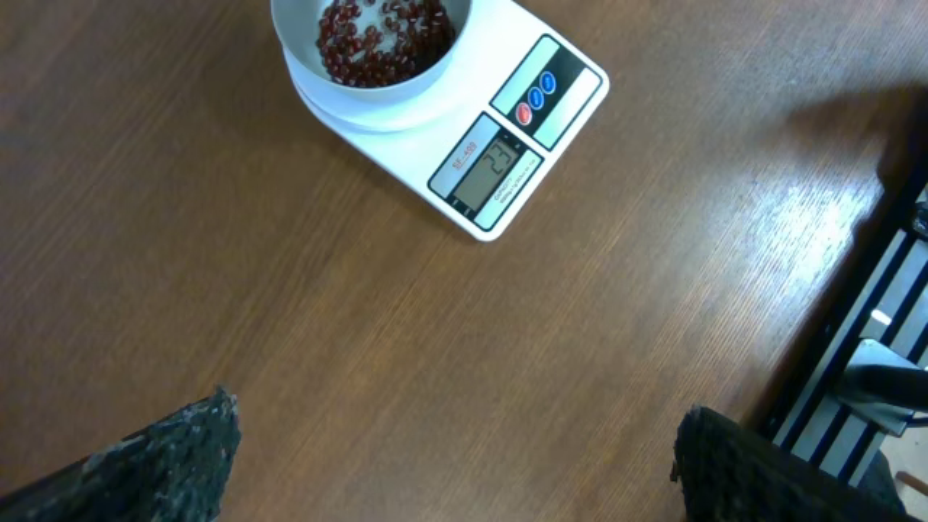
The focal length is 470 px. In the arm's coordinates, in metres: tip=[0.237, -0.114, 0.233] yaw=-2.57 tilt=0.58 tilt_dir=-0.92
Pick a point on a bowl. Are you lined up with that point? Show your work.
Bowl: at (295, 26)
Where the gripper would land: (480, 349)
Gap right in the picture ≈ -0.117 m
Gap up in the picture ≈ 0.204 m
Picture right, in the arm's axes = (cos(yaw), sin(yaw)) = (cos(-2.57), sin(-2.57)) = (-0.841, -0.541)
Picture up, in the arm's axes = (-sin(yaw), cos(yaw)) = (0.541, -0.841)
Move = gap right × picture right + gap up × picture up = -0.117 × (-0.841, -0.541) + 0.204 × (0.541, -0.841) = (0.209, -0.108) m
Goal = tip + move = (0.237, -0.114) + (0.209, -0.108) = (0.446, -0.222) m
Length of the move = √(0.209² + (-0.108)²) = 0.235 m
Lined up (within 0.02 m)? 0.235 ≥ 0.02, so no
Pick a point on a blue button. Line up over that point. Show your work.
Blue button: at (548, 84)
Where the gripper would land: (480, 349)
Gap right in the picture ≈ 0.048 m
Gap up in the picture ≈ 0.189 m
Picture right, in the arm's axes = (cos(yaw), sin(yaw)) = (cos(-2.57), sin(-2.57)) = (-0.841, -0.541)
Picture up, in the arm's axes = (-sin(yaw), cos(yaw)) = (0.541, -0.841)
Move = gap right × picture right + gap up × picture up = 0.048 × (-0.841, -0.541) + 0.189 × (0.541, -0.841) = (0.062, -0.185) m
Goal = tip + move = (0.237, -0.114) + (0.062, -0.185) = (0.299, -0.299) m
Length of the move = √(0.062² + (-0.185)²) = 0.195 m
Lined up before the move (within 0.02 m)? 0.195 ≥ 0.02, so no
